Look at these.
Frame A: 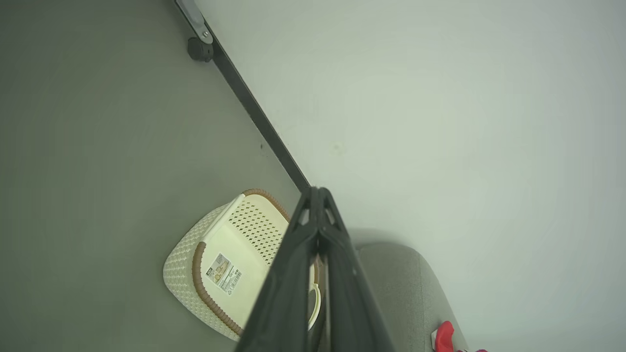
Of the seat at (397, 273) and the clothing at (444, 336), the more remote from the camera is the seat.
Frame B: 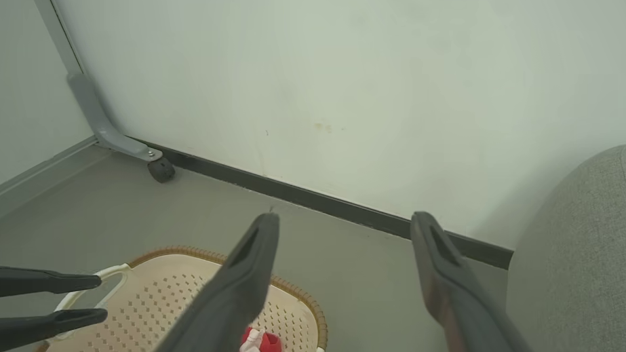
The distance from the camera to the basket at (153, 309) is 496 mm.
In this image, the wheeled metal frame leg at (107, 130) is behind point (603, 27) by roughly 570 mm.
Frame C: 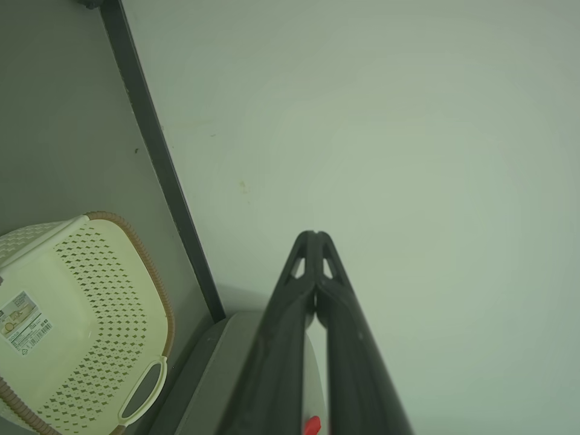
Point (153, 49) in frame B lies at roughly 725 mm from the camera.
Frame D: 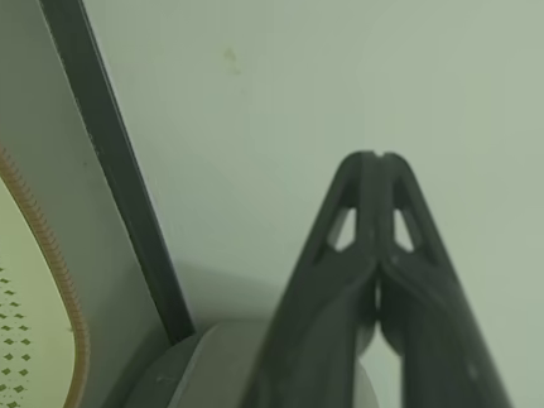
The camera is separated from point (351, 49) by 574 mm.
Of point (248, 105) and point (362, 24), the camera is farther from point (248, 105).
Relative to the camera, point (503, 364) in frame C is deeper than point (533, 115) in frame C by 220 mm.
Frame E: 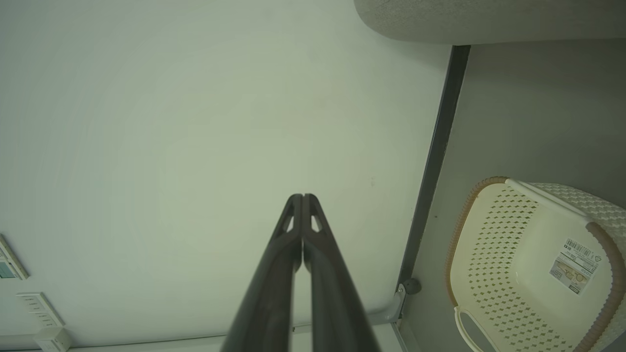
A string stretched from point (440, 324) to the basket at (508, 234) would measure 464 mm.
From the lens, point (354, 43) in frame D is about 570 mm away.
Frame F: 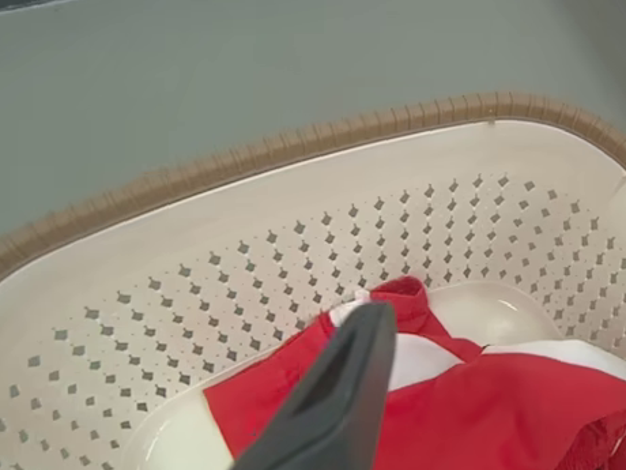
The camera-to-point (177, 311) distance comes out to 323 mm.
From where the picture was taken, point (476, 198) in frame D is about 607 mm away.
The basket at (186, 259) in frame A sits 365 mm from the camera.
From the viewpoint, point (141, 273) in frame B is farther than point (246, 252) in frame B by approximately 376 mm.
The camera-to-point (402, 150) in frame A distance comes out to 666 mm.
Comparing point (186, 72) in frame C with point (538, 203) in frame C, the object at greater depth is point (186, 72) in frame C.
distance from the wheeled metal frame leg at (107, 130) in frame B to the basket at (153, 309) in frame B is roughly 574 mm
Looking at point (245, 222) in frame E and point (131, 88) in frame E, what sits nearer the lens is point (131, 88) in frame E.
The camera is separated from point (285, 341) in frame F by 379 mm.
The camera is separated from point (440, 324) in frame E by 775 mm.
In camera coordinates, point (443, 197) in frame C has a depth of 525 mm.
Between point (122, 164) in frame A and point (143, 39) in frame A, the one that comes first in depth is point (122, 164) in frame A.
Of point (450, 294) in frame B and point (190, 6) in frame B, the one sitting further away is point (190, 6) in frame B.
